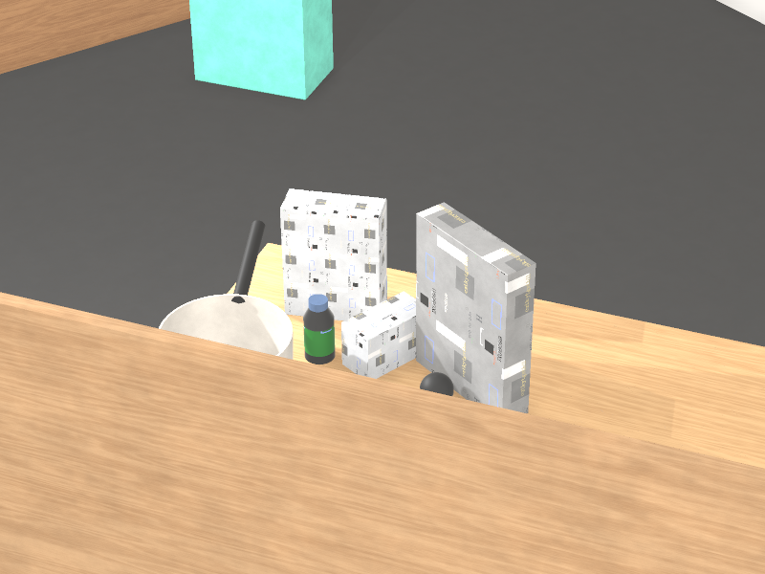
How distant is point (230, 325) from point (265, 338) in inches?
2.24

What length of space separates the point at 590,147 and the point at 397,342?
2.519 m

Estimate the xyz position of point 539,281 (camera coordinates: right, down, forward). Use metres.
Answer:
(0.405, -0.014, 4.498)

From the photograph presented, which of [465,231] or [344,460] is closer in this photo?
[344,460]

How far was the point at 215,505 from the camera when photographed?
6.712ft

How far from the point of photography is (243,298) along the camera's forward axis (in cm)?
265.3

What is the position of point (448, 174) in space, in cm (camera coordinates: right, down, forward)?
(18.8, -31.8, 494.4)

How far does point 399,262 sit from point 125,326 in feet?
8.670

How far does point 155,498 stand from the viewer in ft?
6.818

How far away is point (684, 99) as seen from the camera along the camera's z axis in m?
5.303

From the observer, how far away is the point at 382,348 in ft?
8.673

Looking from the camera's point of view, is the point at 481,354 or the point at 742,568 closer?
the point at 742,568

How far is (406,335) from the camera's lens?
267.0 centimetres

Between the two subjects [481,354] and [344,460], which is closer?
[344,460]

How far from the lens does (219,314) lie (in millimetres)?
2670

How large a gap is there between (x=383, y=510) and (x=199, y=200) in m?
2.974

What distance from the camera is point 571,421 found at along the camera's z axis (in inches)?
101.56
